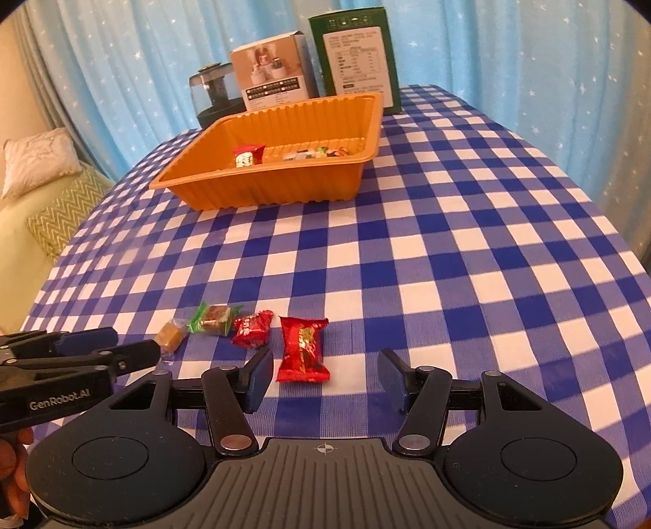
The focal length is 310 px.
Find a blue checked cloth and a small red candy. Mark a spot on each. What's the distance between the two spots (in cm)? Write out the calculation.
Blue checked cloth: at (466, 258), depth ≈ 22.6 cm
Small red candy: at (301, 364), depth ≈ 18.3 cm
Gap across the image ≈ 14.6 cm
Depth gap = 22.6 - 18.3 = 4.3 cm
Distance = √(gap across the image² + depth gap²) = √(14.6² + 4.3²) = 15.2 cm
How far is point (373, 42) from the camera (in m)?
0.374
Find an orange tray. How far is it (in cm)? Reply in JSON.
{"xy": [204, 177], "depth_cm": 28.9}
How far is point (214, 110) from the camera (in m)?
0.584
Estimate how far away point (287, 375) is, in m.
0.182
